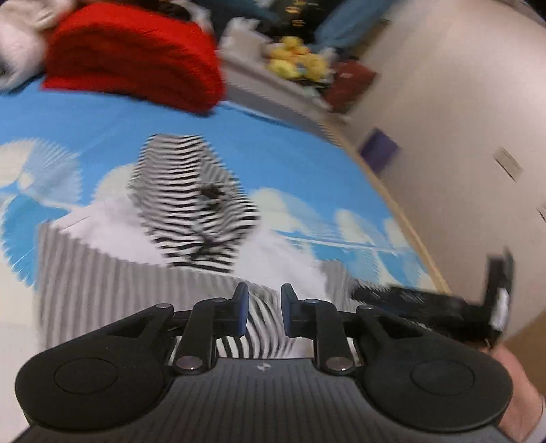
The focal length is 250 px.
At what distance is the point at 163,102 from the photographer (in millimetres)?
624

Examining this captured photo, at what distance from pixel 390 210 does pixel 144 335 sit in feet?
3.44

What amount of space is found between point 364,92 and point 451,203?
827 millimetres

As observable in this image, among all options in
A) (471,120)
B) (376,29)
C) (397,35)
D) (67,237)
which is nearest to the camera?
(67,237)

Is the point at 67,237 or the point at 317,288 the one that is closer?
the point at 67,237

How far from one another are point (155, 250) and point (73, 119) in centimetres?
39.8

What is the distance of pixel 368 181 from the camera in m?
1.05

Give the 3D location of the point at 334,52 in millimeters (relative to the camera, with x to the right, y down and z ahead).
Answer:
(484, -1273, 1477)

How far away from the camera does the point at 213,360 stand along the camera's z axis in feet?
0.21

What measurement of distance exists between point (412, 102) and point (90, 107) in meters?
1.58

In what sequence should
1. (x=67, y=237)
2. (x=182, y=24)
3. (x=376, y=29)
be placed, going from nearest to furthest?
(x=67, y=237) → (x=182, y=24) → (x=376, y=29)

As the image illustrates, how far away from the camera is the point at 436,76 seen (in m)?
1.05

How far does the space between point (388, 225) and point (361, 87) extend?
0.92 meters

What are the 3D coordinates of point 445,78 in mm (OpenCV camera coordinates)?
(1031, -869, 1010)

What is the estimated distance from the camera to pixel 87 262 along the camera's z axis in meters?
0.26

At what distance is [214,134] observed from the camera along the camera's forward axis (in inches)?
25.71

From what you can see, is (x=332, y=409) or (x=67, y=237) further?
(x=67, y=237)

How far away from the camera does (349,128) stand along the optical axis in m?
1.48

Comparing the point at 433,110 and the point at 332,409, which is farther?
the point at 433,110

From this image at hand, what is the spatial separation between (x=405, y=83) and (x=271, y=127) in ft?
3.45

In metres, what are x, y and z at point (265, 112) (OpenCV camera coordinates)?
(-0.010, -0.474, 0.962)

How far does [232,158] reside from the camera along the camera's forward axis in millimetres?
614

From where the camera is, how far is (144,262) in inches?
12.20
